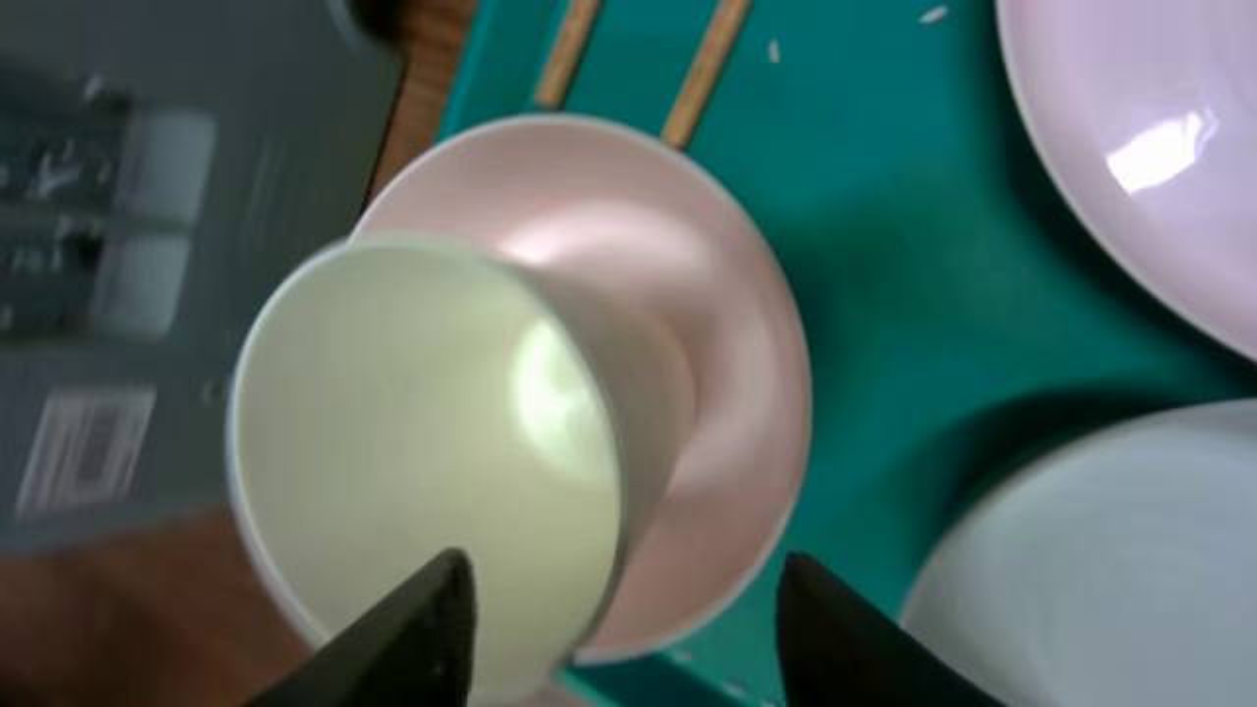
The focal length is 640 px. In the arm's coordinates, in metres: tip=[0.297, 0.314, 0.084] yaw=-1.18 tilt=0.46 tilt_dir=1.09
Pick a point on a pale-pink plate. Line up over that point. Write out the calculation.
Pale-pink plate: at (564, 193)
Spot straight below the gripper: (695, 485)
Gap right in the image ≈ -0.031 m
Gap up in the image ≈ 0.066 m
Image right, in the arm's axes = (cos(yaw), sin(yaw)) = (cos(-1.18), sin(-1.18)) = (0.381, -0.925)
Image up, in the arm's axes = (-sin(yaw), cos(yaw)) = (0.925, 0.381)
Move = gap right × image right + gap up × image up = -0.031 × (0.381, -0.925) + 0.066 × (0.925, 0.381) = (0.049, 0.054) m
Target = tip + move = (0.297, 0.314) + (0.049, 0.054) = (0.346, 0.368) m
Length of the move = √(0.049² + 0.054²) = 0.073 m
Already lined up (within 0.02 m)? 0.073 ≥ 0.02, so no
